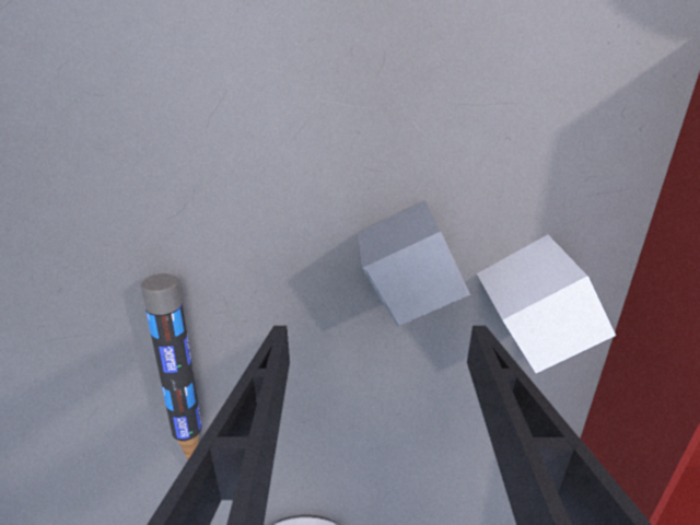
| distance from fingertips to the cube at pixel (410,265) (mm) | 50 |
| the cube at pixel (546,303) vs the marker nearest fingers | cube |
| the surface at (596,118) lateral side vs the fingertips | right |
